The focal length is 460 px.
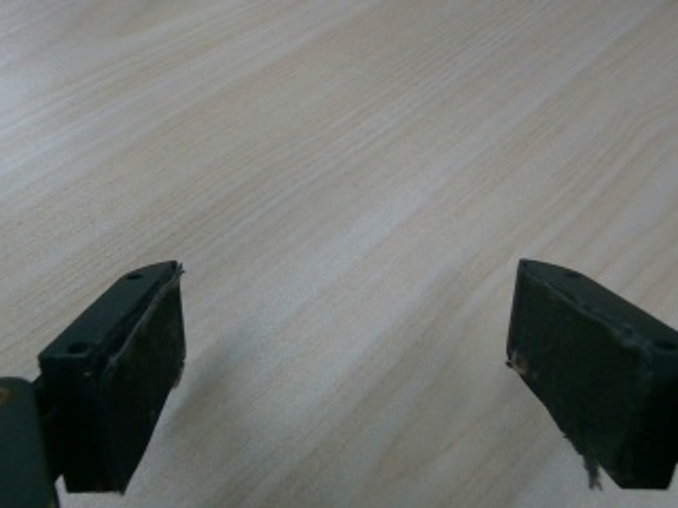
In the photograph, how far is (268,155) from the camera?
14.8 centimetres

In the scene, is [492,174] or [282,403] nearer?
[282,403]

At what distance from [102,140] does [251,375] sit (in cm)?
9.3

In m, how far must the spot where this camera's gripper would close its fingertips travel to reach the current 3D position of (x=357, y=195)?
0.039

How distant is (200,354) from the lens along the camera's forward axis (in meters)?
0.114

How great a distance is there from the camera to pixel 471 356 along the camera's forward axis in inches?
4.73

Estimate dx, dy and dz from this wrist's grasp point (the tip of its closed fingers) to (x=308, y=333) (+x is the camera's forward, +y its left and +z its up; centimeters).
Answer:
(0.5, 1.1, -1.3)

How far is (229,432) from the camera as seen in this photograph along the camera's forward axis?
105 millimetres

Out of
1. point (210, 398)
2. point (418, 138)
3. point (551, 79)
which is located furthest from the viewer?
point (551, 79)

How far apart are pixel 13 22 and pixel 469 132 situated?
17.9cm

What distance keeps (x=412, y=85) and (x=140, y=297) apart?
13.2cm

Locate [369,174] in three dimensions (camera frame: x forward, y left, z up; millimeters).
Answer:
(148, -10, 25)

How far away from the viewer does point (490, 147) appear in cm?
15.8

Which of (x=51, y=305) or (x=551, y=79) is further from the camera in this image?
(x=551, y=79)

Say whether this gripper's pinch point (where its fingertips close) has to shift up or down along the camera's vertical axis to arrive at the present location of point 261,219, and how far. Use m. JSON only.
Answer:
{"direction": "up", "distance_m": 0.018}

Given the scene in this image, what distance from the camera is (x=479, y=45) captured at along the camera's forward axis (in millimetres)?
186

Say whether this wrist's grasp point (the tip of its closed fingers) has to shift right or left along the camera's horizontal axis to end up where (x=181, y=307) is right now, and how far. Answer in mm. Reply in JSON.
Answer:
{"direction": "left", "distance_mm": 35}

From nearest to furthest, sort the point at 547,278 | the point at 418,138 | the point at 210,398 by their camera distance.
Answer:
the point at 547,278 < the point at 210,398 < the point at 418,138

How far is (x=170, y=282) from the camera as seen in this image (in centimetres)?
8.6

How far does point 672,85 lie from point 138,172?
0.197m

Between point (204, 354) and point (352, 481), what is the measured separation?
0.046 m

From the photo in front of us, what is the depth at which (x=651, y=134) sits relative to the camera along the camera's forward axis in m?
0.167

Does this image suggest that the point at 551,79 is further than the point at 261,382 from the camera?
Yes

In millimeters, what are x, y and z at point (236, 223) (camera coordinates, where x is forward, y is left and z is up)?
(134, 30, 9)

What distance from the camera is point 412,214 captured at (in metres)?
0.141

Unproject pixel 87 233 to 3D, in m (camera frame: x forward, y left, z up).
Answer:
(0.128, 0.072, 0.006)

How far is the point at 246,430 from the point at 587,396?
0.071 m
